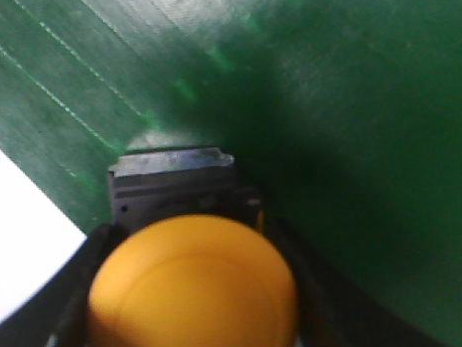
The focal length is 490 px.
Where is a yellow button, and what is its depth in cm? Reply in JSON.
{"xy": [193, 299], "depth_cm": 8.1}
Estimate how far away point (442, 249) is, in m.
0.151
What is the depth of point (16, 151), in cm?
16.0
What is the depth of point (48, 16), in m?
0.151
